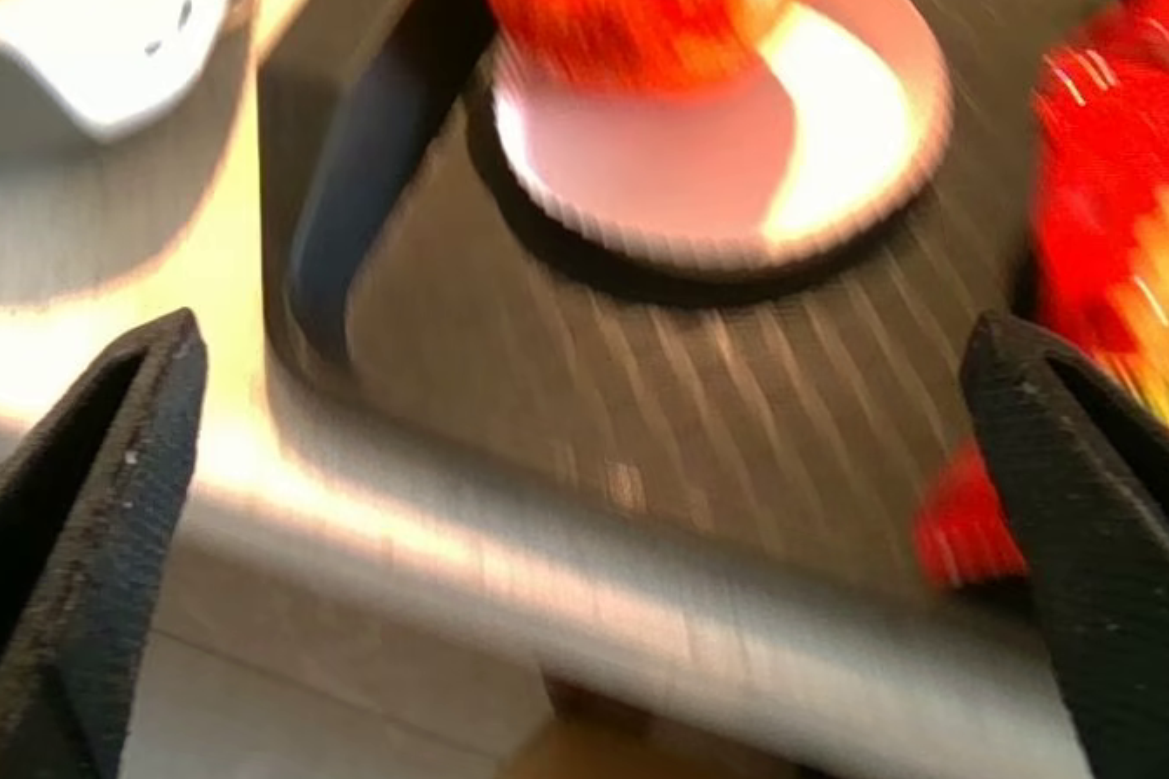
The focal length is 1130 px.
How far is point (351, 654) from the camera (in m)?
1.050
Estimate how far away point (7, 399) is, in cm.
27.1
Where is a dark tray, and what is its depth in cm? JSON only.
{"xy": [737, 412], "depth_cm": 24.5}
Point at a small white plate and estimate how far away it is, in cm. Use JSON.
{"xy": [722, 180], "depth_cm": 26.1}
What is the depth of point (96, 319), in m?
0.281
